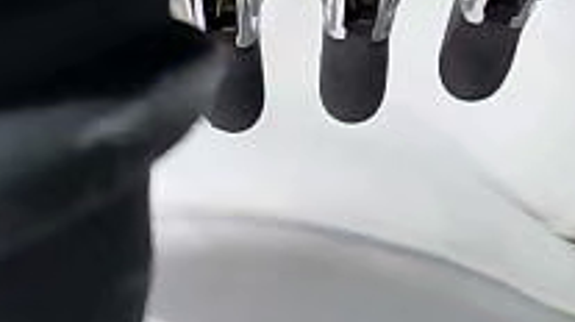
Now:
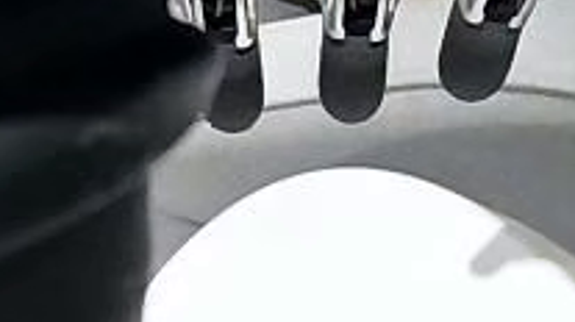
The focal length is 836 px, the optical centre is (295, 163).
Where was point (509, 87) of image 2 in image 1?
[233, 214]
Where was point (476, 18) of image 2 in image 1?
on the gripper
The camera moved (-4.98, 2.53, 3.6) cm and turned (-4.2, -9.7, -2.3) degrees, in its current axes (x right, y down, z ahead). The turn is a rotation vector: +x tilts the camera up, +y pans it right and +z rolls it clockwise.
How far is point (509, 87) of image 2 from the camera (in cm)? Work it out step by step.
In image 1: (233, 214)
Lens distortion: small
With the camera's turn undone = (233, 214) rotated by (4.2, 9.7, 2.3) degrees = (374, 153)
Disparity in x = 374 − 509 = -135 px
Pixels from centre = 374 − 295 = 79 px
Depth = (focal length × move right − pixels from centre × move ahead) / disparity = (836 × (-4.98) − 79 × 3.6) / (-135) = (-4163.28 − 284.4) / (-135) = -4447.68 / (-135) = 32.9 cm
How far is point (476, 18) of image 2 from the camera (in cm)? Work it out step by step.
In image 1: it moves with the camera, so can't triangulate
Estimated depth ≈ 15.3 cm
